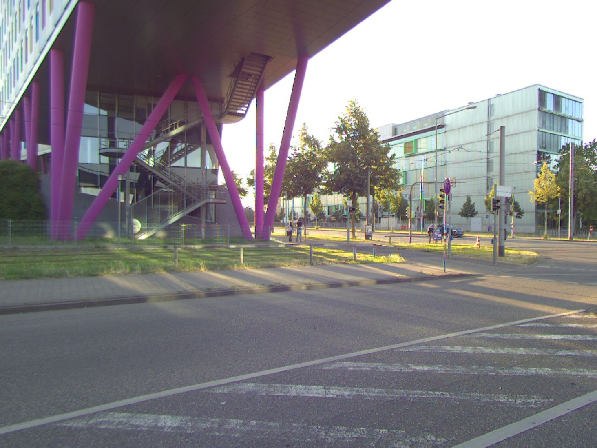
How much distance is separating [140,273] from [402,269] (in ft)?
26.3

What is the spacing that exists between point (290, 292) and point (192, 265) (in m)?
4.66

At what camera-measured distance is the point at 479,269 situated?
1491cm

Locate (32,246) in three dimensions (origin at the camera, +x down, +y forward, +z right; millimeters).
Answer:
(1052, 20283, -12640)

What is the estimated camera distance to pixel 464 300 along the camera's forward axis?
8.31m

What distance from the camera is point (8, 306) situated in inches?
301

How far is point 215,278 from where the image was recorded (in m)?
10.8

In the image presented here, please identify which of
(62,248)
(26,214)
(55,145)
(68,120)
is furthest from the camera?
(26,214)

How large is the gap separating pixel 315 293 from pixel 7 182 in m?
32.3

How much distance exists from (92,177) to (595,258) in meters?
35.3

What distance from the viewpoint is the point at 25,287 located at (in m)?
9.25

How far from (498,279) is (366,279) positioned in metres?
4.11

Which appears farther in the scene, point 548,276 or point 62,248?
point 62,248

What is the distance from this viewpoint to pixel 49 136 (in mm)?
26962

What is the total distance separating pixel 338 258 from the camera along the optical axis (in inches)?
664

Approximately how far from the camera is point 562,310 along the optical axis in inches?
275

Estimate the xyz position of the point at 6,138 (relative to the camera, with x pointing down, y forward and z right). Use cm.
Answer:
(-977, 5065, -3439)

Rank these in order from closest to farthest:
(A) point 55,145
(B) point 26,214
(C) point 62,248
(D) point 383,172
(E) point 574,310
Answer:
(E) point 574,310 < (C) point 62,248 < (A) point 55,145 < (B) point 26,214 < (D) point 383,172

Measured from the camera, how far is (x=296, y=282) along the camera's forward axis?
34.4 feet

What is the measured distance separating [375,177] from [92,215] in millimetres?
23543

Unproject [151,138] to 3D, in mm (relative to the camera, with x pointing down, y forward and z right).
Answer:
(-5964, 30314, -10668)

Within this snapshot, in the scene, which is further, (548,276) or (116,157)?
(116,157)

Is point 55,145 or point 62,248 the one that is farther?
point 55,145
